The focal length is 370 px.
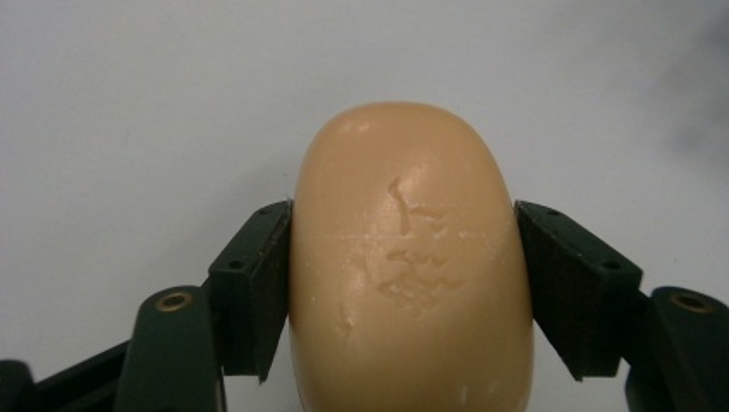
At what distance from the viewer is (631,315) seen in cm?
6.7

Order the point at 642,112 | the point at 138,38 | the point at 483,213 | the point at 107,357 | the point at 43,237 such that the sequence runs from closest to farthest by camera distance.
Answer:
the point at 107,357 → the point at 483,213 → the point at 43,237 → the point at 642,112 → the point at 138,38

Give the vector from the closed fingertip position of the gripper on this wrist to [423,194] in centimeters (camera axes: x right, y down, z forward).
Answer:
(0.3, -1.0, -3.1)

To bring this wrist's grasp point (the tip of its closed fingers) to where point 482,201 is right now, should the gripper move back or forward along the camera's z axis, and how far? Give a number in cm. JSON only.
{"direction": "back", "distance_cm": 2.9}

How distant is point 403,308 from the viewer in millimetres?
73

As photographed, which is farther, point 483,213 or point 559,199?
point 559,199

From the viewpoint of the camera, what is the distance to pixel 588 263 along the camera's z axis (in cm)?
6.8

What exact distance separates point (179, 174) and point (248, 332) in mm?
125

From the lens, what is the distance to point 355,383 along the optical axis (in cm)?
7.0

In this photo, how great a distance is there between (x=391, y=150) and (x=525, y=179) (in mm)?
106

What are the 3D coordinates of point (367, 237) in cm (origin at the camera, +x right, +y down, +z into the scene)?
(0.0, 0.7, 7.9)

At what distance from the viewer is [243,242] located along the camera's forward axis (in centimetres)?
7.8

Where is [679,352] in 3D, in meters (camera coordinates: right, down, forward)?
(0.045, 0.021, 0.053)

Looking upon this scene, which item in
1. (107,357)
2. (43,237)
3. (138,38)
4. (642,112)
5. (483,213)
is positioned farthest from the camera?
(138,38)

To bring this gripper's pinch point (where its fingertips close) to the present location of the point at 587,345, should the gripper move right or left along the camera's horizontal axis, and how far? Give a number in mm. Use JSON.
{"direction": "right", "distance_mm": 32}

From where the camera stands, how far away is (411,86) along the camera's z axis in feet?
0.637

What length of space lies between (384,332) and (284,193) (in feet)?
0.352

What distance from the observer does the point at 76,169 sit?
0.170 meters

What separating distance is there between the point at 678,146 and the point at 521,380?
17.0 cm

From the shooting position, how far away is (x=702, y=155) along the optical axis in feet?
0.580

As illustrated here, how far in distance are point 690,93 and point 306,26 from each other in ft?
0.687

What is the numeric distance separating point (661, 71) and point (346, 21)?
0.175m

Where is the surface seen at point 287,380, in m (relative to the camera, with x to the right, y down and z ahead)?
(-0.027, 0.062, 0.133)

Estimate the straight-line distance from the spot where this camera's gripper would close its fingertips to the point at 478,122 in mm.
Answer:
98

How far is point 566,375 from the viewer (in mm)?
134

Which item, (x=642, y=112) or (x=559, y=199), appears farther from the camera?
(x=642, y=112)

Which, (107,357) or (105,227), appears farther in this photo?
(105,227)
